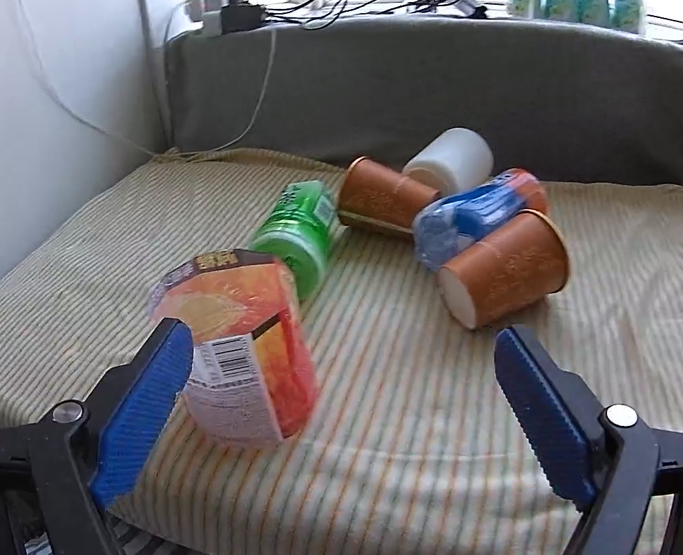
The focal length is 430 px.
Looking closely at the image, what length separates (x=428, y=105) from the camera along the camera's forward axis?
0.51 m

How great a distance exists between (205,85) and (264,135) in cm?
13.3

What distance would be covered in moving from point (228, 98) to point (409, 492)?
23.12 inches

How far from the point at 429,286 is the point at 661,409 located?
0.705ft

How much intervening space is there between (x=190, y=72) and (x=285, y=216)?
0.41m

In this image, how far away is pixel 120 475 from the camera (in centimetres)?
7.0

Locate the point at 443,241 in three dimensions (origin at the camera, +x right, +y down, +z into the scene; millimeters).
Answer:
(81, -28, 332)

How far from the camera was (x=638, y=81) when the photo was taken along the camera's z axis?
15.46 inches

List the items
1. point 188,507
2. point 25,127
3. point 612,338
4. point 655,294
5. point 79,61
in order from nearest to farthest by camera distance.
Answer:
1. point 188,507
2. point 612,338
3. point 655,294
4. point 25,127
5. point 79,61

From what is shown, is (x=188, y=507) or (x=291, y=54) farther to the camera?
(x=291, y=54)

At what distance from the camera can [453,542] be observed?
0.18 metres

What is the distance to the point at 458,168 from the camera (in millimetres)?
400

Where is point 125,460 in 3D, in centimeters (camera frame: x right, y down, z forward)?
(-4.3, 3.9, 7.3)

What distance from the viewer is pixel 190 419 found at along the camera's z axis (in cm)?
26.1

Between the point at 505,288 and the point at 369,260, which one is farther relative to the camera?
the point at 369,260

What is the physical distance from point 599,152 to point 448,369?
39.0cm

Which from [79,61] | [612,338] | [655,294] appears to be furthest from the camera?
[79,61]

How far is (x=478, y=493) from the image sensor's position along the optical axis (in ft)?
0.67

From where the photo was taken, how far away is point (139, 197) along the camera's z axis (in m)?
0.53

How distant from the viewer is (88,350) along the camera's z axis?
1.027ft

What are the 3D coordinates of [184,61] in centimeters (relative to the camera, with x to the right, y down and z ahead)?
(-25.6, -34.0, 58.7)

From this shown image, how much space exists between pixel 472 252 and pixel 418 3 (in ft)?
1.43

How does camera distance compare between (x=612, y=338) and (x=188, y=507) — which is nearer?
(x=188, y=507)
